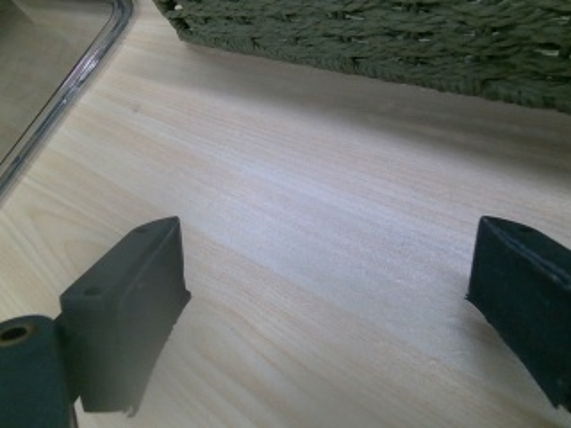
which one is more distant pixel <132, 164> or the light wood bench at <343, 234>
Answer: pixel <132, 164>
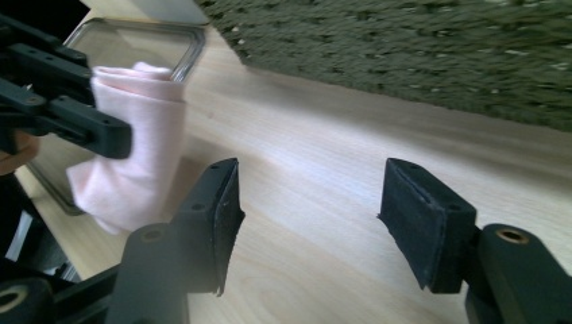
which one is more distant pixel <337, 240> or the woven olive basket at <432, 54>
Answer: pixel <337, 240>
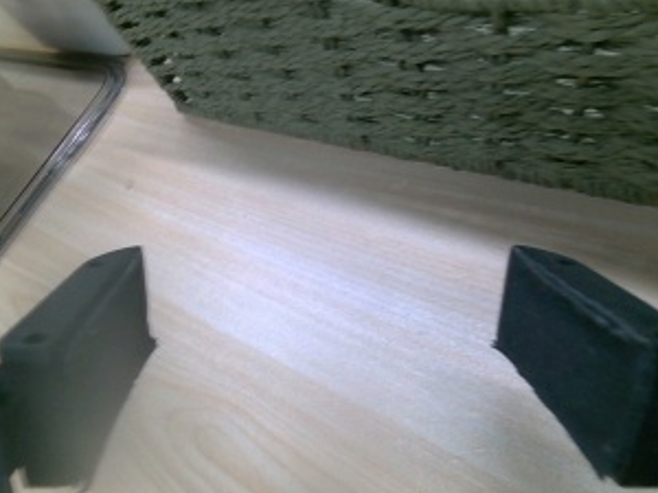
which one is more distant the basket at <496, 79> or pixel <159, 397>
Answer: pixel <159, 397>
